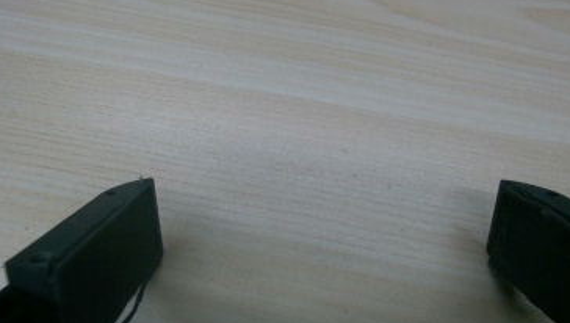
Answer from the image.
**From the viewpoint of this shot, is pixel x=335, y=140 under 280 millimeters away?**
yes

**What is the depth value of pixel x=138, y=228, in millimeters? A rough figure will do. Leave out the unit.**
73

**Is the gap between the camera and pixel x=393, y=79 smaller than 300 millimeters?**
yes

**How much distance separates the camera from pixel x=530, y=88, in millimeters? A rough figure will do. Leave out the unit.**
126

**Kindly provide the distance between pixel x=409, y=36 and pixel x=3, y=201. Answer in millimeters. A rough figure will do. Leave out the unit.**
156

